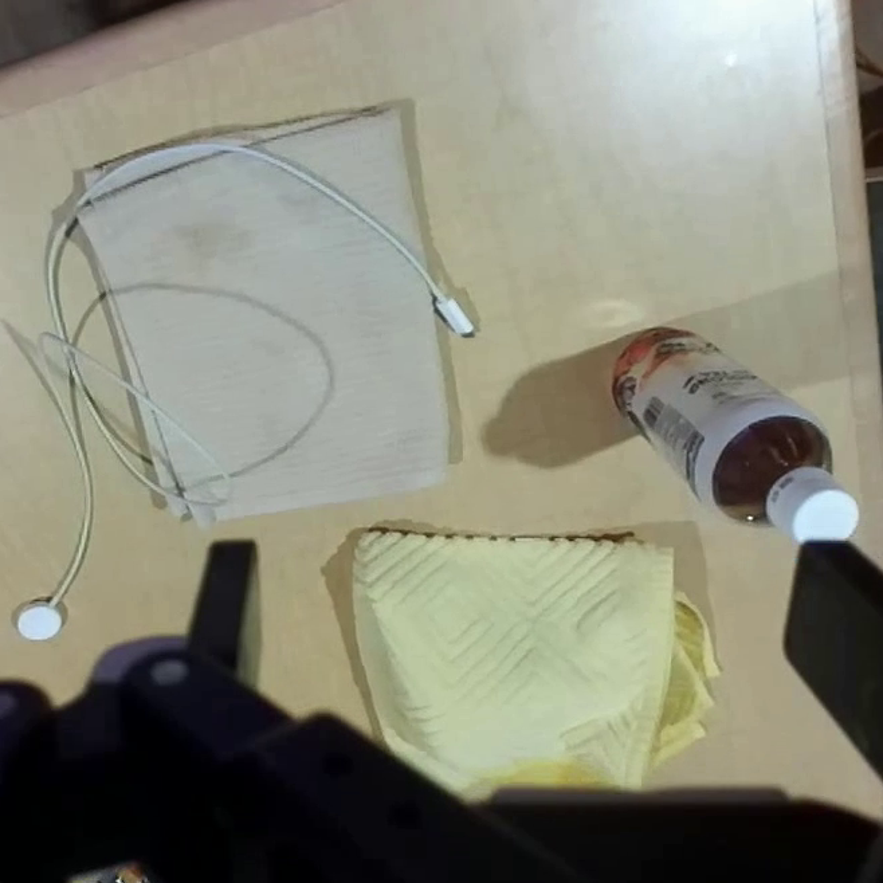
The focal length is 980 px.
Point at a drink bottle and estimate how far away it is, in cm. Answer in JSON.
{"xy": [710, 416], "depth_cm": 48.8}
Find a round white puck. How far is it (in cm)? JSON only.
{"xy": [39, 619], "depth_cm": 65.7}
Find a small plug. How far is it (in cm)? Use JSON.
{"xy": [455, 316], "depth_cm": 58.1}
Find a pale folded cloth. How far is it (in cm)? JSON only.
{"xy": [341, 443], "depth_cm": 60.9}
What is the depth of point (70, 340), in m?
0.589
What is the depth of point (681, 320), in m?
0.600
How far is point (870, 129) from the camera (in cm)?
132.4
